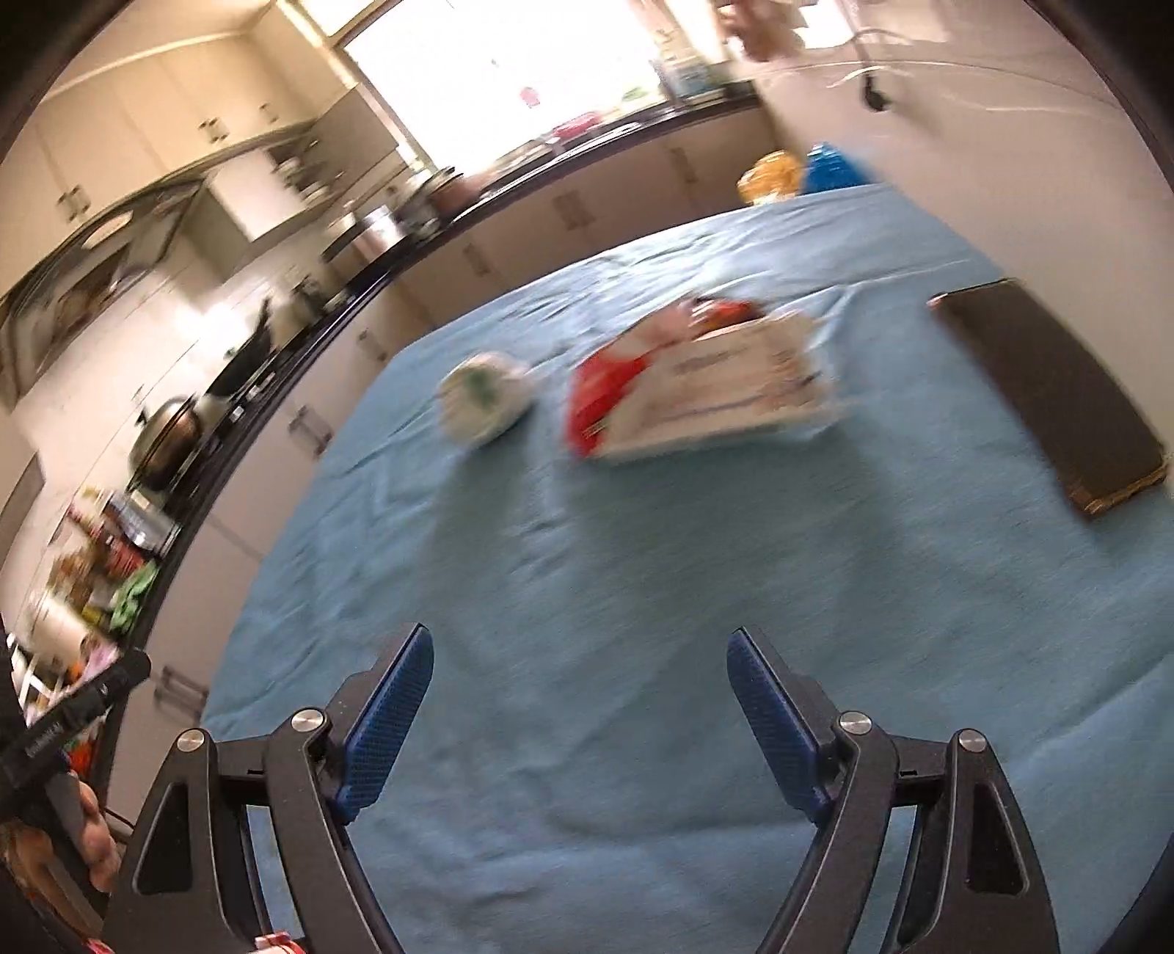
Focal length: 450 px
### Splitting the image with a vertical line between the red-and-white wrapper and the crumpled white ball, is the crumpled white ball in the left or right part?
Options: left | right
left

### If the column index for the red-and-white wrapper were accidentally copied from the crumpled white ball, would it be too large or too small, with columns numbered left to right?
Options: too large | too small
too small

